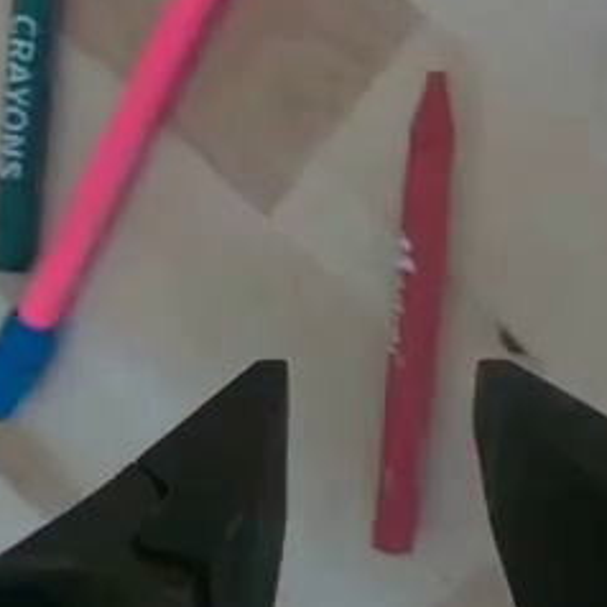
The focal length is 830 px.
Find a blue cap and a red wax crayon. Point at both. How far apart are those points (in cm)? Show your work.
Blue cap: at (14, 368), depth: about 17.0 cm
Red wax crayon: at (409, 307), depth: about 15.1 cm
Gap across the image: about 8.0 cm
Depth gap = 17.0 - 15.1 = 1.9 cm
Straight-line distance = sqrt(gap across the image^2 + depth gap^2) = sqrt(8.0^2 + 1.9^2) = 8.2 cm
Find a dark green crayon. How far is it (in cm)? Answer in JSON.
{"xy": [21, 42], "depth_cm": 15.7}
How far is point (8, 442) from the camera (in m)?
0.183
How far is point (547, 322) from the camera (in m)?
0.145
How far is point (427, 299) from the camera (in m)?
0.149
